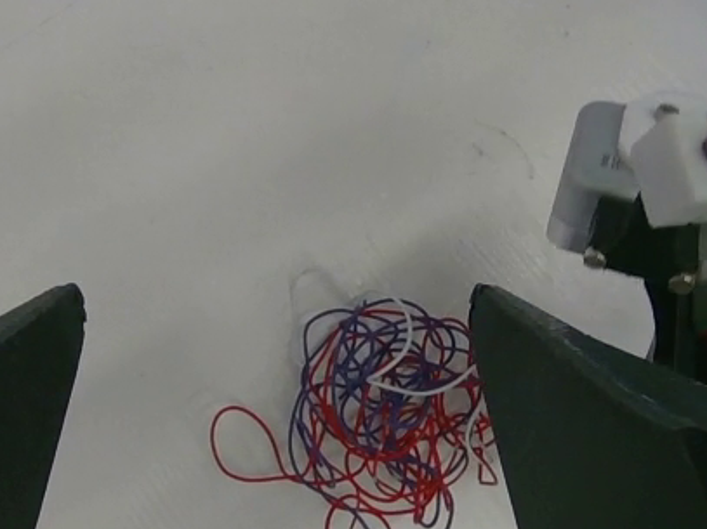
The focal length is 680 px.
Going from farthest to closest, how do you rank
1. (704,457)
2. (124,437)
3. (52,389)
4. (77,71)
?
1. (77,71)
2. (124,437)
3. (52,389)
4. (704,457)

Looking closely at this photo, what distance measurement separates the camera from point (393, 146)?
37.7 cm

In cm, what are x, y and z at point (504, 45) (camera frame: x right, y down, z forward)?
(8.4, -12.3, 38.7)

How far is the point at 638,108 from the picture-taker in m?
0.179

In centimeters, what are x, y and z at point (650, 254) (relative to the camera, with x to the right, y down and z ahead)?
(8.0, -0.3, 19.5)

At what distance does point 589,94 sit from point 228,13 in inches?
8.23

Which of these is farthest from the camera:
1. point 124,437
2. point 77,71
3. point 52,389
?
point 77,71

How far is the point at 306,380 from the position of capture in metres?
0.357

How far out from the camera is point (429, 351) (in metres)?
0.361

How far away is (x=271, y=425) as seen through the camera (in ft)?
1.163

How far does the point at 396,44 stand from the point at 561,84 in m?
0.094

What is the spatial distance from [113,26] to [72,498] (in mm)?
263

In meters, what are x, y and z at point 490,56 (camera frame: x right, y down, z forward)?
(0.076, -0.117, 0.386)

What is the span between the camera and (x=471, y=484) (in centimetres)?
35.5

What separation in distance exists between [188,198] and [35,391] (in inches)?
10.27

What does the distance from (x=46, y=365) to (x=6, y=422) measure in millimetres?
18

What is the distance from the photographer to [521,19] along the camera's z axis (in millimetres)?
390

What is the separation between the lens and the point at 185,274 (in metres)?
0.363

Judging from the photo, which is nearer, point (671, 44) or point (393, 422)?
point (393, 422)

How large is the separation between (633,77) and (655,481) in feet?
1.156

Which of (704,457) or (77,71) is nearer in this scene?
(704,457)

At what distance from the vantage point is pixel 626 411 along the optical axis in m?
0.088

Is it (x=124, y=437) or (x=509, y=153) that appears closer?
(x=124, y=437)
